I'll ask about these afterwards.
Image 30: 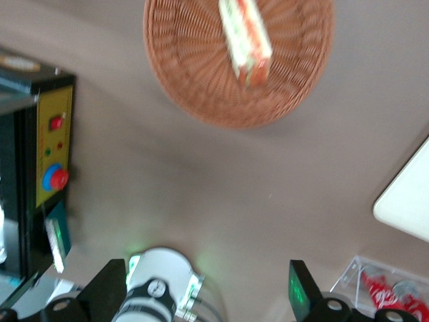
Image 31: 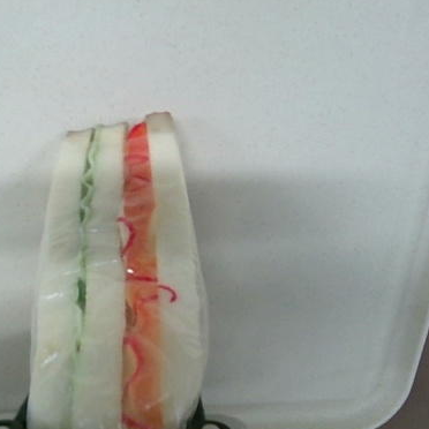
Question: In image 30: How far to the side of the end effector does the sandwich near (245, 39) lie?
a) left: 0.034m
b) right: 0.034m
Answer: b

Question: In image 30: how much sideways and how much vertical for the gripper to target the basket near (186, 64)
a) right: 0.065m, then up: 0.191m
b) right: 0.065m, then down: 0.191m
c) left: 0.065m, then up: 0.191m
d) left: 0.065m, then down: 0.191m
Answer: c

